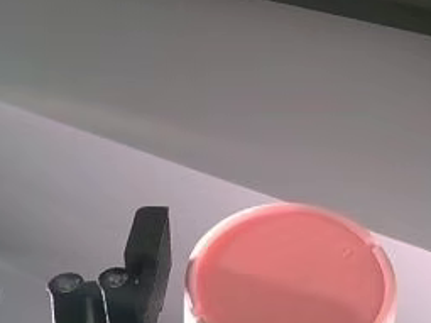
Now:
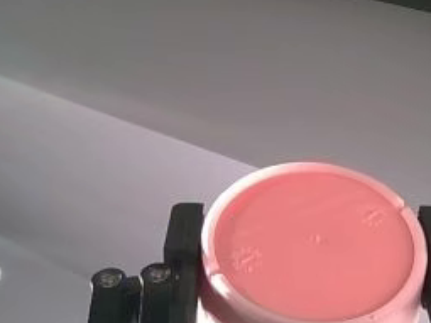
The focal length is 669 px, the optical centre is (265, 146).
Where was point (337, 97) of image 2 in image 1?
[328, 117]
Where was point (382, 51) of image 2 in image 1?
[373, 71]
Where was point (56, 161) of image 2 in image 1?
[51, 182]
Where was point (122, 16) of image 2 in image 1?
[116, 38]
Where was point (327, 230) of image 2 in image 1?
[297, 270]
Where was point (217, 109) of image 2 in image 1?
[209, 130]
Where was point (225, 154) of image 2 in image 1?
[218, 176]
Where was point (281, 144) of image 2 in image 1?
[273, 165]
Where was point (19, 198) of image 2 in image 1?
[14, 219]
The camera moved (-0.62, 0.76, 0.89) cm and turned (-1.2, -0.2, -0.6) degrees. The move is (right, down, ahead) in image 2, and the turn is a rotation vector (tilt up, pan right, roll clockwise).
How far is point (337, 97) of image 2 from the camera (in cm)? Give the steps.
Same point in image 1: (328, 117)
Lens distortion: small
Without the rotation = (328, 117) rotated by (1.2, 0.2, 0.6) degrees = (331, 104)
Disparity in y = 104 - 97 = 7 px, too small to triangulate
Depth ≈ 83.2 cm
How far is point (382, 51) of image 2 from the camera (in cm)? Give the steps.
Same point in image 1: (373, 71)
Lens distortion: small
Without the rotation = (373, 71) rotated by (1.2, 0.2, 0.6) degrees = (377, 58)
Disparity in y = 58 - 51 = 7 px, too small to triangulate
Depth ≈ 89.6 cm
